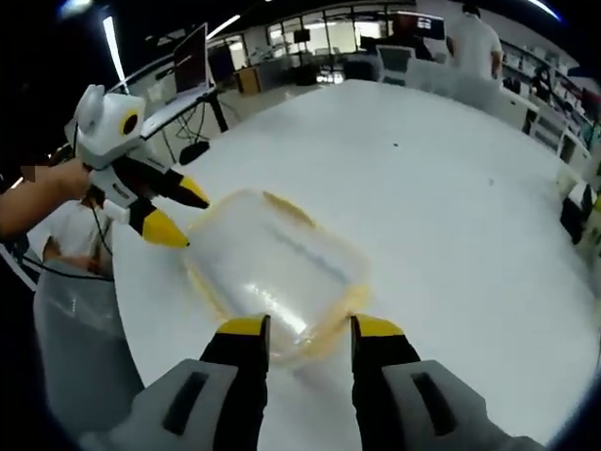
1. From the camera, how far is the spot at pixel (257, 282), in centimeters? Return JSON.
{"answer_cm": 22.1}
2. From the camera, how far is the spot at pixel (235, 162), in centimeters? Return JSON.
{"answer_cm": 42.1}
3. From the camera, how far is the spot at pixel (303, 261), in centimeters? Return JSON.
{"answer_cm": 22.8}
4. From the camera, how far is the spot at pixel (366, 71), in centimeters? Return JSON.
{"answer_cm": 307.2}
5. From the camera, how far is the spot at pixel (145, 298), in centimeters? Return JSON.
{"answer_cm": 23.7}
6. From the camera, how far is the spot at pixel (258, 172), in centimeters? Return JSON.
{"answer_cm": 37.4}
